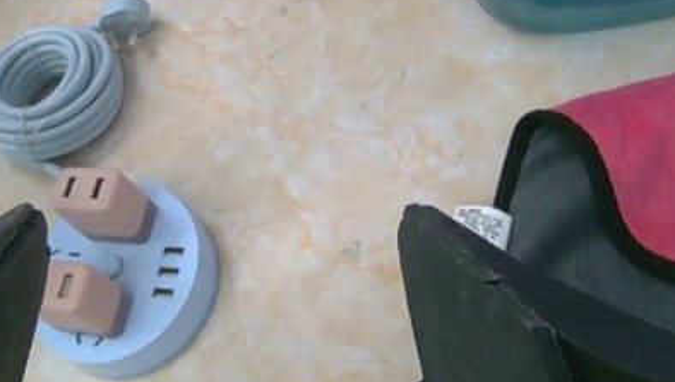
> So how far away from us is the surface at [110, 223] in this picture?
38.7 centimeters
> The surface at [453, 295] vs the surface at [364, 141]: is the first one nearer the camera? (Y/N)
Y
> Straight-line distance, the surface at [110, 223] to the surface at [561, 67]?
26.7 centimeters
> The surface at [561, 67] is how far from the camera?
43.5 centimeters
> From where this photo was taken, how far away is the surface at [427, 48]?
46.3 centimeters
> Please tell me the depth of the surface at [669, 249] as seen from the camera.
36.2 centimeters
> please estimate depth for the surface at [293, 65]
48.2 centimeters
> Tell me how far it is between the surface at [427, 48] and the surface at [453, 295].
36.1 centimeters
